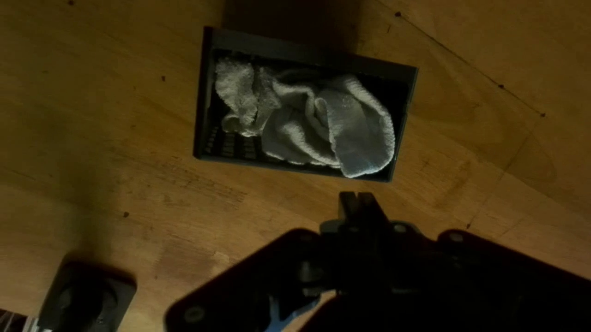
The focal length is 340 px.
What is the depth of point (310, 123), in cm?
22.9
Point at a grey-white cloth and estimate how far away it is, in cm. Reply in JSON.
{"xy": [319, 120], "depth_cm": 23.0}
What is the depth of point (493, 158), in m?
0.397
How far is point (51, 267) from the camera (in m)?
0.350
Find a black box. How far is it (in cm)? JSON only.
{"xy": [386, 77], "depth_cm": 21.5}
